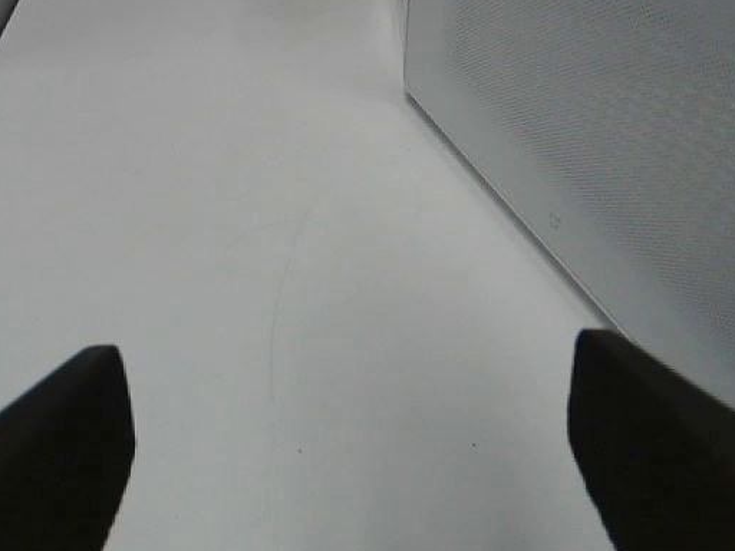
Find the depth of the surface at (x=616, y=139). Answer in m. Around 0.360 metres.
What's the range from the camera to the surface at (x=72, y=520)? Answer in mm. Its depth is about 101 millimetres.
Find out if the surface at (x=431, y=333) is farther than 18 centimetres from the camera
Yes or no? yes
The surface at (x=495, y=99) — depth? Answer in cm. It's about 43.9 centimetres away.
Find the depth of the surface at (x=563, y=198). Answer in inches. Maybe 16.4 inches.
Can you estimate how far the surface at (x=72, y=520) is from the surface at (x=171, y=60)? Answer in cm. About 52.4 centimetres.
